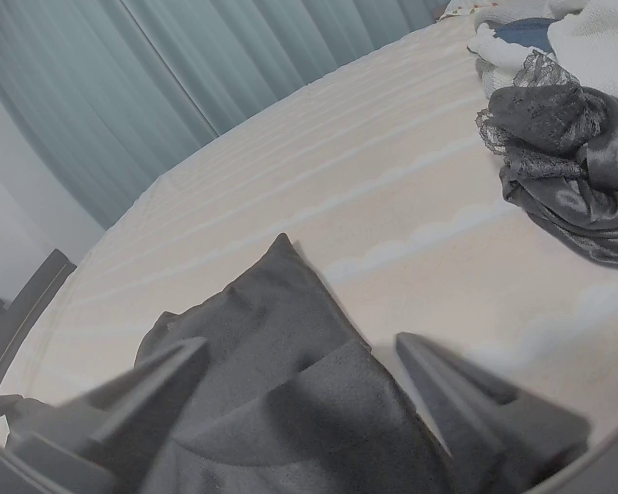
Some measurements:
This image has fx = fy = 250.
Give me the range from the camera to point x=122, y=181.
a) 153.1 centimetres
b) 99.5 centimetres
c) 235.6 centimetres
a
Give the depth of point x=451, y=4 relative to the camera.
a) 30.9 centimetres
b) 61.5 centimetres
b
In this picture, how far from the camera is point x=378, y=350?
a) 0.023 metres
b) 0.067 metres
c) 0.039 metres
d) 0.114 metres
d
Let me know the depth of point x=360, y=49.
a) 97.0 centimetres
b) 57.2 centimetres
a
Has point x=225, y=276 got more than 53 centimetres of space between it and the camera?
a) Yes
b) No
b
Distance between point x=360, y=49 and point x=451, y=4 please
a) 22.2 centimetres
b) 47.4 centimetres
b
